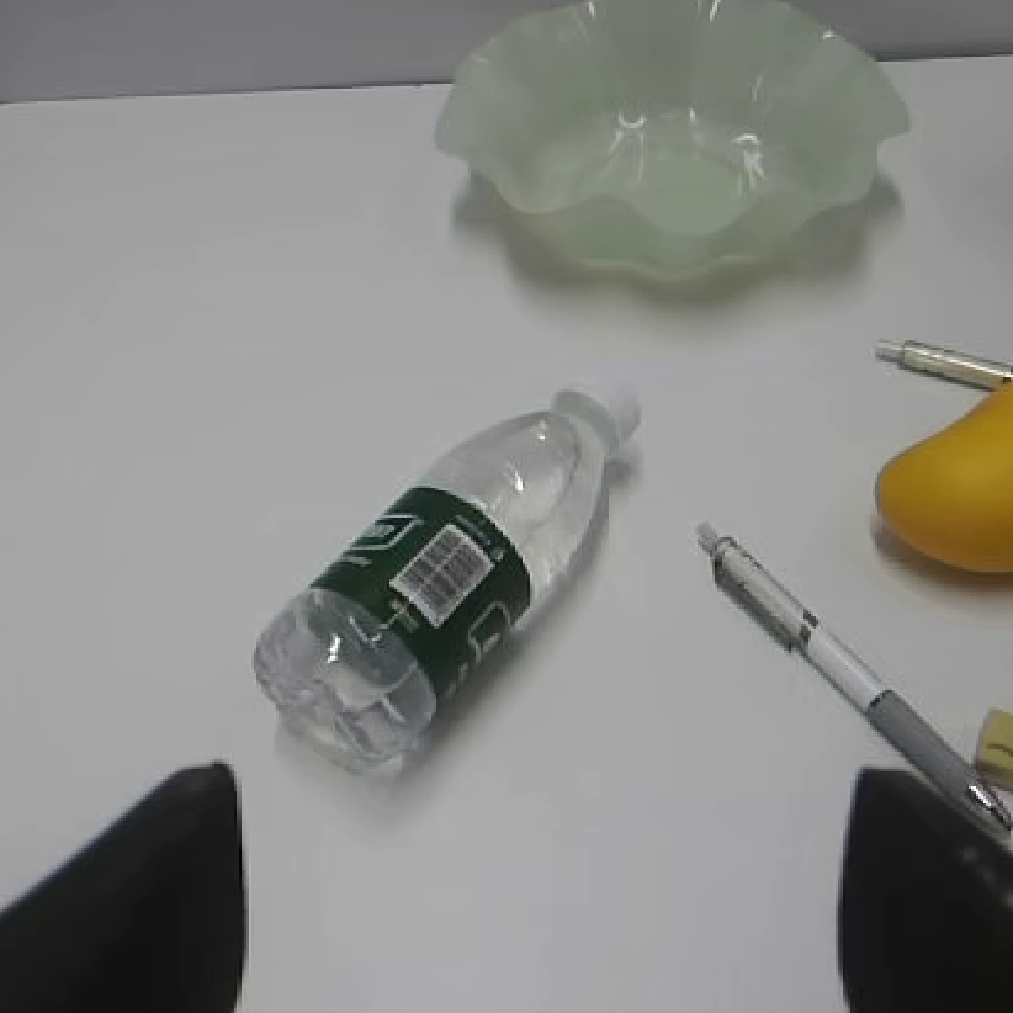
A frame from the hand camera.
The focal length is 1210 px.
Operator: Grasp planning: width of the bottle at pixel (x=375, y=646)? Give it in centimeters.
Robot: Somewhere near 5.6 cm.
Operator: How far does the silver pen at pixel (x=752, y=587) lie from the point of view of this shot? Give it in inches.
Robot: 17.1 in from the camera.
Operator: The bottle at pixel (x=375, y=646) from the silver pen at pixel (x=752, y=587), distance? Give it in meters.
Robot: 0.146 m
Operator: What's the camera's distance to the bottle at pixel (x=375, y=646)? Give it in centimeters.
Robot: The depth is 36.3 cm.
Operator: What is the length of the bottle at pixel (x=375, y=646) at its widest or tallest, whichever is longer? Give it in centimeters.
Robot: around 16.0 cm
